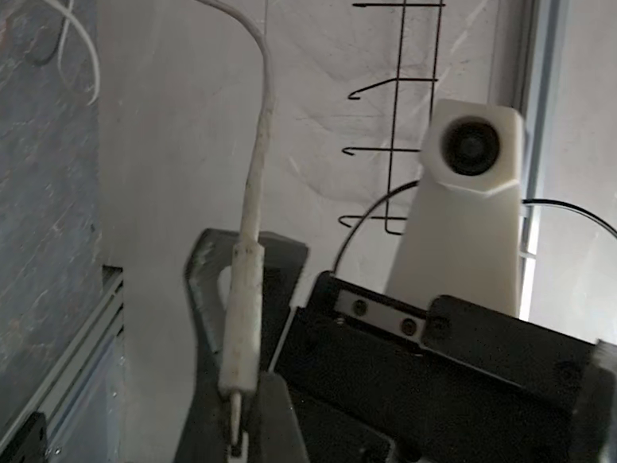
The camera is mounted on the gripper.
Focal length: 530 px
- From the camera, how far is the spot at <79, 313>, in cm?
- 56.6 centimetres
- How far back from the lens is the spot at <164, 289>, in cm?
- 70.3 centimetres
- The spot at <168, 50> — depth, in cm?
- 58.9 centimetres
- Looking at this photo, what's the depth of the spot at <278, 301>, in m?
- 0.196 metres
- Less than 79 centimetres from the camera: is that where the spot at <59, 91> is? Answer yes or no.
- yes
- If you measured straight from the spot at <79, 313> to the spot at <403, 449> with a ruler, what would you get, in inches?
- 18.4 inches
